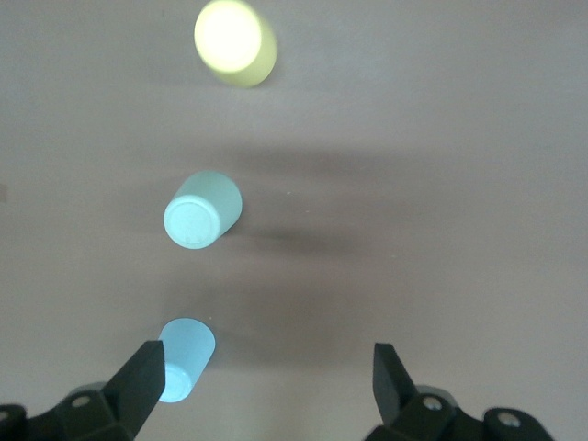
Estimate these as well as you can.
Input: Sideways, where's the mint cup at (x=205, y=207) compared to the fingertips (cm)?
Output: It's 7.6cm to the left.
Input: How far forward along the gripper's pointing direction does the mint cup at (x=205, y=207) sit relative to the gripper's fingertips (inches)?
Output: Roughly 7.5in.
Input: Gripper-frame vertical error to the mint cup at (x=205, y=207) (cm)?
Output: It's 5.3cm up.
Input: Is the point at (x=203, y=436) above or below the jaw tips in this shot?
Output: The point at (x=203, y=436) appears below the jaw tips in the shot.
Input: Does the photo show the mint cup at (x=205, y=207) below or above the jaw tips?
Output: In the photo, the mint cup at (x=205, y=207) is above the jaw tips.
